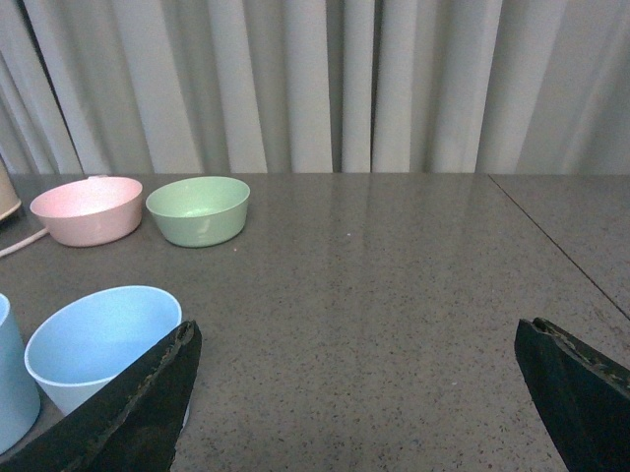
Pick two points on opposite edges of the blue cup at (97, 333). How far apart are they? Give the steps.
Physical span ~ 7.6 cm
Edge pixels: (38, 383), (154, 288)
Span in the image = sqrt((154 - 38)**2 + (383 - 288)**2) = 150 px
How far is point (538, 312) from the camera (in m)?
0.341
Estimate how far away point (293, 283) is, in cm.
38.2
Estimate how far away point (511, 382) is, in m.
0.275
